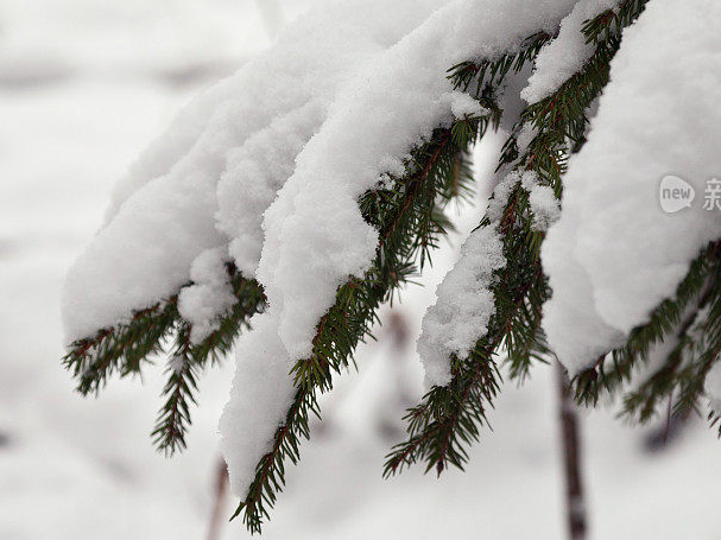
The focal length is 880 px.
What is the longest measurement of the conifer sprig at column 362, row 297? A rough figure will do. Write numbers in words.
Twenty-six centimetres.
depth from camera for the conifer sprig at column 362, row 297
A rough figure will do. Write numbers in words.
Forty-eight centimetres.
